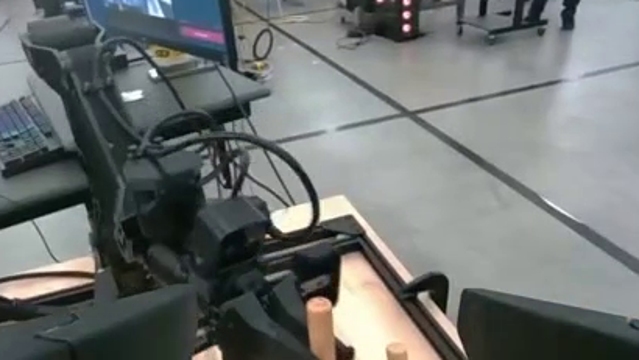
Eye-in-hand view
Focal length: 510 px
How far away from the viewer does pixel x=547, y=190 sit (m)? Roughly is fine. I'd estimate 2.8 metres.
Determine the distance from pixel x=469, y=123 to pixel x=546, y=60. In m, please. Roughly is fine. About 1.6 metres apart.
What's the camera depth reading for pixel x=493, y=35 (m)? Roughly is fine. I'd say 5.1 metres.
